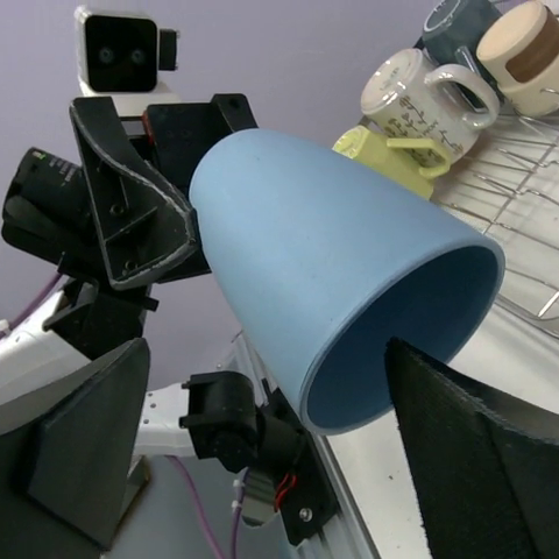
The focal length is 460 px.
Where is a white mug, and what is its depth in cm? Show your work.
Position in the image: (411, 98)
Edge pixels: (370, 79), (488, 126)
Apparent size = √((488 − 370)² + (126 − 79)²) = 127 px
Physical size ≈ 14.2 cm
Distance = focal length × physical size ÷ apparent size = 460 × 14.2 ÷ 127 = 51.4 cm
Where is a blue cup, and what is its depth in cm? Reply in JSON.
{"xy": [333, 262], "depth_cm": 11.2}
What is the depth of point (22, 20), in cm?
53.1
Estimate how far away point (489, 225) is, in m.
0.473
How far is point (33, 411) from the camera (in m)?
0.087
